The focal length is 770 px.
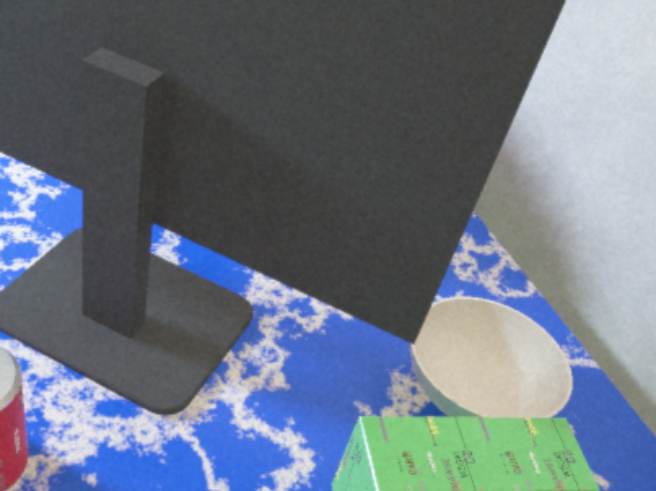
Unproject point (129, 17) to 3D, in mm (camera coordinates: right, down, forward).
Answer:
(-141, -163, 538)

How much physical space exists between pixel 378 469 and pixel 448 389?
0.713 ft

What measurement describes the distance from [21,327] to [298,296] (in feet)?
0.926

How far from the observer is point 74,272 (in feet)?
2.468

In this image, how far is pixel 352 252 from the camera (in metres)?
0.578

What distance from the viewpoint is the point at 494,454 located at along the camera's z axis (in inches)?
23.10

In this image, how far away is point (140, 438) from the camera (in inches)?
25.14

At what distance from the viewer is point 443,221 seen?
20.94 inches

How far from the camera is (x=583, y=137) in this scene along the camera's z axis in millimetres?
901

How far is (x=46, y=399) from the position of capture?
0.646 m

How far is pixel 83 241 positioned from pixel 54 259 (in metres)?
0.127

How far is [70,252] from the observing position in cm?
77.2

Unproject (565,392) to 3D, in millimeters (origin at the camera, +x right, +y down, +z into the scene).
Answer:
(215, 134, 716)

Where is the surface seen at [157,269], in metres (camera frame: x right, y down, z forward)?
(-0.177, 0.024, 0.781)

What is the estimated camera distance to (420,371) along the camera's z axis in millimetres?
696
